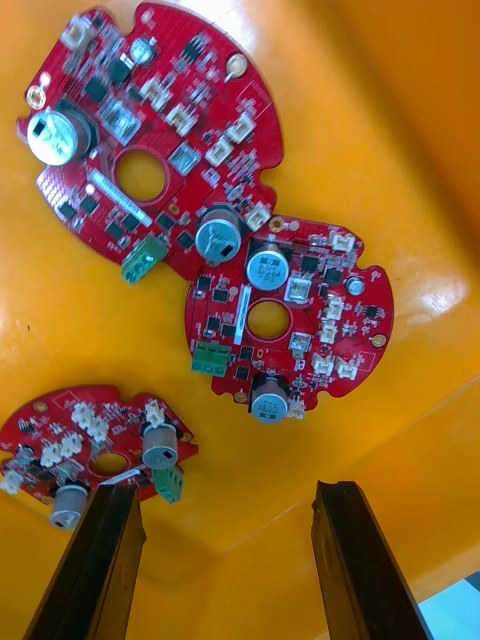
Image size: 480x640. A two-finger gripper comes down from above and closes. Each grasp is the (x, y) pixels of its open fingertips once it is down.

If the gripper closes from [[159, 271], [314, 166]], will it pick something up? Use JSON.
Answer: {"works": true}

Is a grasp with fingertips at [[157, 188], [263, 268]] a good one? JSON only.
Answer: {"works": false, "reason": "blocked"}

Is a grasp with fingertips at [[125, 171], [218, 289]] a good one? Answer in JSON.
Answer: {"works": false, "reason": "slips"}

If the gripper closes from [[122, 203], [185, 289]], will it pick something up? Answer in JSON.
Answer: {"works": true}

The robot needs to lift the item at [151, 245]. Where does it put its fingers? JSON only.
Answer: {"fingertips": [[114, 223], [170, 285]]}

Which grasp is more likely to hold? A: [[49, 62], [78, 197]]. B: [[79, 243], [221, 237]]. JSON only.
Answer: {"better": "A", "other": "misses"}

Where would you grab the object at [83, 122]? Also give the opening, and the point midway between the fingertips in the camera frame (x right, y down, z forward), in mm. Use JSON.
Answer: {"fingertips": [[44, 74], [89, 189]], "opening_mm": 38, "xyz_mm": [-56, -60, 135]}

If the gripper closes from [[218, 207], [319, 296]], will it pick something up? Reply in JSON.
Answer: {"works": false, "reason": "blocked"}

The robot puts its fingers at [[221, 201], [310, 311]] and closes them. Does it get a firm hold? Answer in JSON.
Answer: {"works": false, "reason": "blocked"}

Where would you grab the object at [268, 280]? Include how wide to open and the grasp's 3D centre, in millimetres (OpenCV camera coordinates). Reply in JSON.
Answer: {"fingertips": [[249, 318], [287, 190]], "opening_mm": 56, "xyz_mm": [14, -20, 156]}

